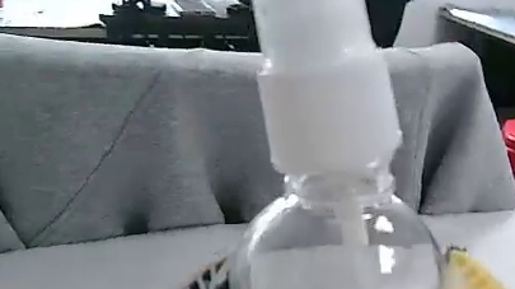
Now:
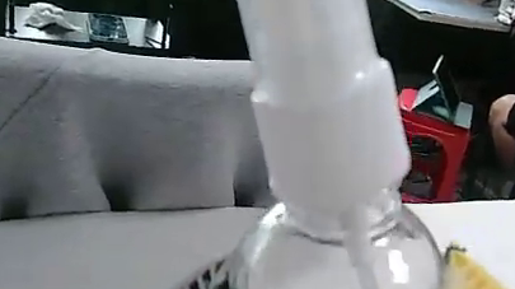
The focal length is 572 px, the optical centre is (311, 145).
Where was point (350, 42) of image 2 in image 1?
moved
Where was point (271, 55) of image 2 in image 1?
moved
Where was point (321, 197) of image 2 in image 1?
moved
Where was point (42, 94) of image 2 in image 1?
[155, 95]
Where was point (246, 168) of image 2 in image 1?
hidden
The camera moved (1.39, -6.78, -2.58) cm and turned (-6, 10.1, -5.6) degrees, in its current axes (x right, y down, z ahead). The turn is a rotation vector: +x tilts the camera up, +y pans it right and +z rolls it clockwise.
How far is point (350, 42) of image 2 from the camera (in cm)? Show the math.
Same point in image 1: it moved, so can't triangulate
Depth ≈ 9.4 cm
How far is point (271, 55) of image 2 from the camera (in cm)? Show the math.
Same point in image 1: it moved, so can't triangulate
Depth ≈ 9.5 cm
